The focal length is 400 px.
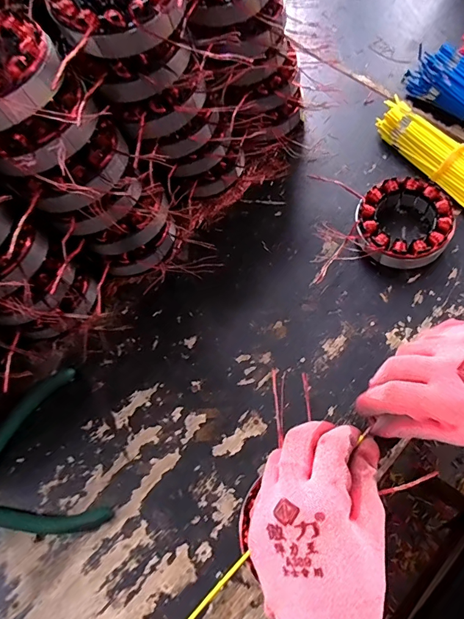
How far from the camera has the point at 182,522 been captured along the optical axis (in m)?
0.308

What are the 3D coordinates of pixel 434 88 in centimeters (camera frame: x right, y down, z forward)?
(22.0, -23.8, 40.3)

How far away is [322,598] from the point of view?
0.201 m

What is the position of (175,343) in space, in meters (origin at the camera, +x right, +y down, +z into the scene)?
(-0.048, 0.031, 0.373)

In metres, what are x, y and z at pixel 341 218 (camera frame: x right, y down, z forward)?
(0.113, -0.091, 0.391)

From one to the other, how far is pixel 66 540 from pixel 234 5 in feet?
1.401

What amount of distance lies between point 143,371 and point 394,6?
552mm

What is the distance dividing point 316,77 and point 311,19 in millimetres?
102

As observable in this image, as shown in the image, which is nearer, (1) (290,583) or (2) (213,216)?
(1) (290,583)

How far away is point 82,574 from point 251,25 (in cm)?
44.6

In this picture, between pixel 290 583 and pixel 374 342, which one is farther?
pixel 374 342

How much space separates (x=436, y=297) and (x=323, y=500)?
0.217 meters

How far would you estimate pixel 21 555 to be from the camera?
32.4cm

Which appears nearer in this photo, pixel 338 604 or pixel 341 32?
pixel 338 604

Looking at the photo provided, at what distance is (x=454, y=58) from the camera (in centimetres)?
39.8

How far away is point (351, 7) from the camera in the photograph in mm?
505

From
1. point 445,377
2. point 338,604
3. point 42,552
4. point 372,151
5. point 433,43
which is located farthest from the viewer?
point 433,43

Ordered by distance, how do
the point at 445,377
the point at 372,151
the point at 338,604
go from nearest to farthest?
the point at 338,604 < the point at 445,377 < the point at 372,151

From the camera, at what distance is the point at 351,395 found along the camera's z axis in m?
0.317

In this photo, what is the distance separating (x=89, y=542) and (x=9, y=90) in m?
0.309

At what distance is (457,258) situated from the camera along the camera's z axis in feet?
1.136

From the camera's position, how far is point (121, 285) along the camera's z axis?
41.0 centimetres

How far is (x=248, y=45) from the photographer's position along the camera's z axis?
1.121ft
